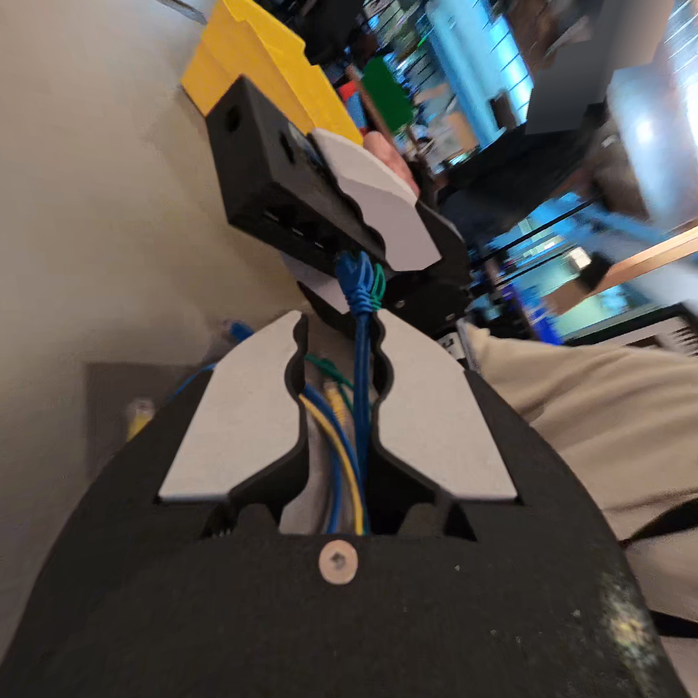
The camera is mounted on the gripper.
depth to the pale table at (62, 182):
19.2 cm
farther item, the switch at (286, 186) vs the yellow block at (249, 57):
the yellow block
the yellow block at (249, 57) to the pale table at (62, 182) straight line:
22.6 cm
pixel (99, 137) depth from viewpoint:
22.6 cm
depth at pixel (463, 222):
182.0 cm
